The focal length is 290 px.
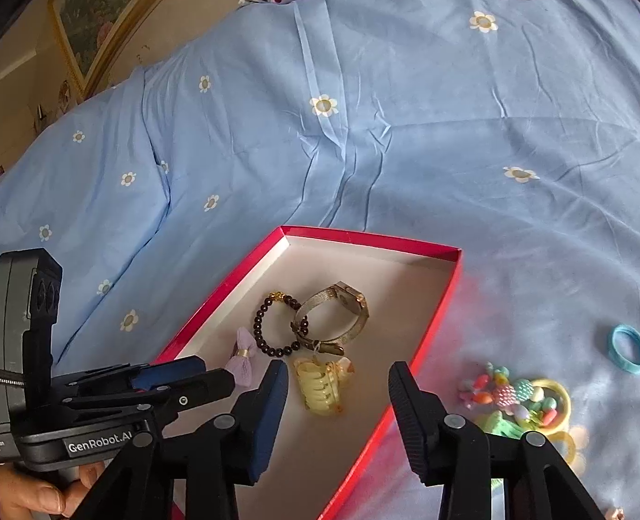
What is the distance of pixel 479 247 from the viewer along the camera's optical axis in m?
0.225

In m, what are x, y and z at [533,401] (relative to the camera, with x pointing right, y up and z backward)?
(0.122, -0.077, -0.114)

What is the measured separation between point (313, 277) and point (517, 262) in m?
0.192

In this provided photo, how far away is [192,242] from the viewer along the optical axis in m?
0.511

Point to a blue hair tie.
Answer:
(628, 348)

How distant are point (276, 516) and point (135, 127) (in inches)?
38.24

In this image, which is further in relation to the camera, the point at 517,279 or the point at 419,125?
the point at 419,125

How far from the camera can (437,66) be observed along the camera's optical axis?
0.352m

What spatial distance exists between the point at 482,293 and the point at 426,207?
0.121m

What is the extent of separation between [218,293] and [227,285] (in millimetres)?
13

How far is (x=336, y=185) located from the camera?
43.7 cm

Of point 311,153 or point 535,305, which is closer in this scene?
point 535,305

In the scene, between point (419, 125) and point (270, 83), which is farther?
point (270, 83)

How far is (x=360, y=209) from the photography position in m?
0.360

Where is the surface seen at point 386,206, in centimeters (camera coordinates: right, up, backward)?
(7.7, 6.4, -32.5)

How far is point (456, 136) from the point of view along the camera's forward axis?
35.7 cm

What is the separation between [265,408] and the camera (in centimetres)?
8.1

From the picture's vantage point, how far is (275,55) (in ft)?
1.432
